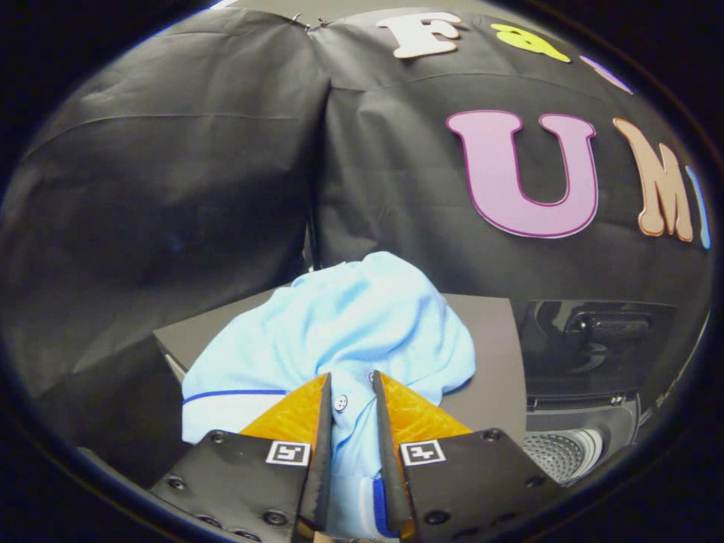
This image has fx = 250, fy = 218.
Operator: If I'm looking through this camera, how far away is the spot at pixel 402,98?
Robot: 0.38 m
Operator: What's the depth of the spot at pixel 220,238 in this frame?
Robot: 0.34 m
Operator: Estimate how far from the lens the spot at pixel 296,118 is.
Robot: 0.35 m
Operator: please estimate depth for the spot at pixel 283,277
Robot: 0.46 m
